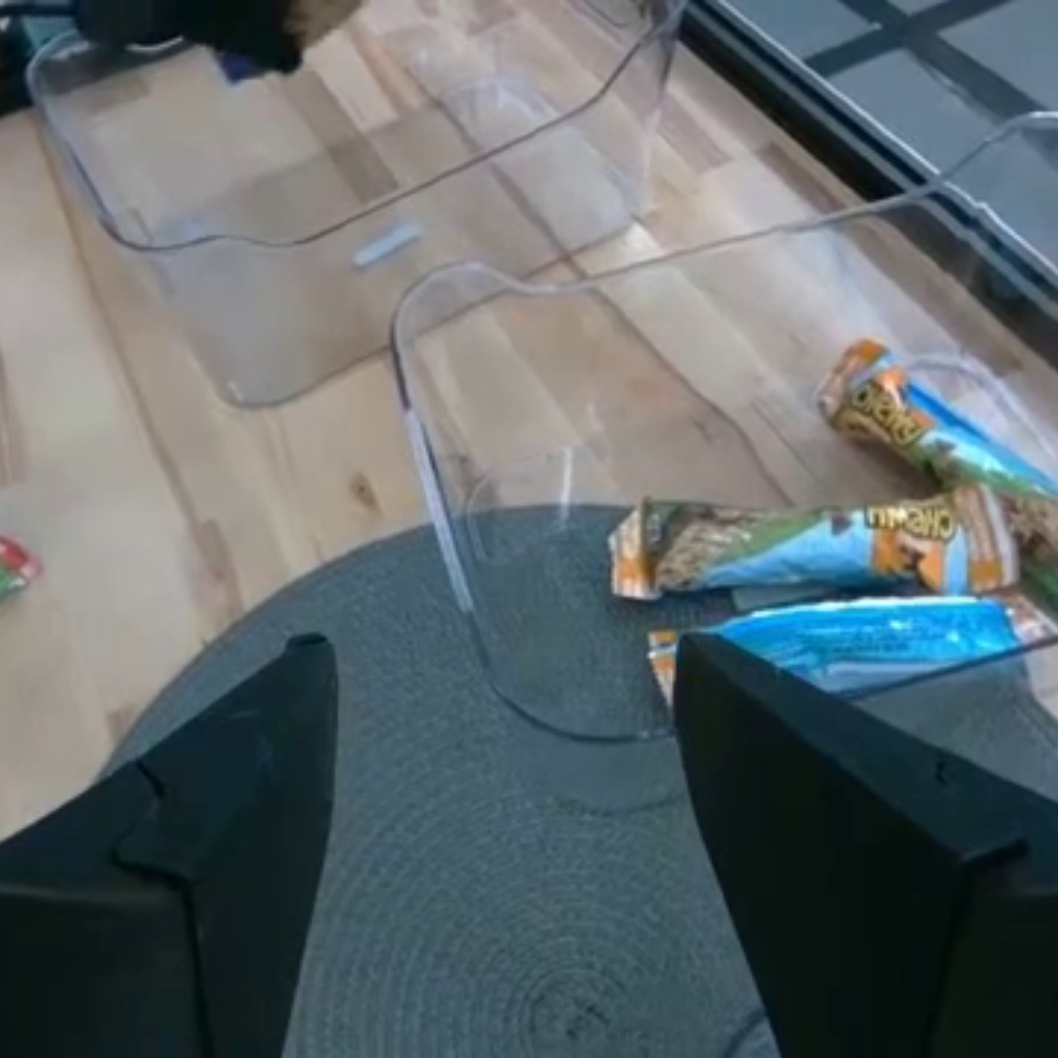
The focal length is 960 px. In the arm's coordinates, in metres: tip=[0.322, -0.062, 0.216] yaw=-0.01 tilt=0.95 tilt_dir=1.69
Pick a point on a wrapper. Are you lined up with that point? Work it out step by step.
Wrapper: at (933, 545)
Spot straight below the gripper: (600, 981)
Error right in the picture ≈ 0.125 m
Error up in the picture ≈ 0.130 m
Picture right, in the arm's axes = (cos(yaw), sin(yaw)) = (cos(-0.01), sin(-0.01)) = (1.000, -0.010)
Picture up, in the arm's axes = (-sin(yaw), cos(yaw)) = (0.010, 1.000)
Move = error right × picture right + error up × picture up = 0.125 × (1.000, -0.010) + 0.130 × (0.010, 1.000) = (0.126, 0.129) m
Goal = tip + move = (0.322, -0.062) + (0.126, 0.129) = (0.448, 0.067) m
Length of the move = √(0.126² + 0.129²) = 0.180 m
Lined up (within 0.02 m)? 0.180 ≥ 0.02, so no
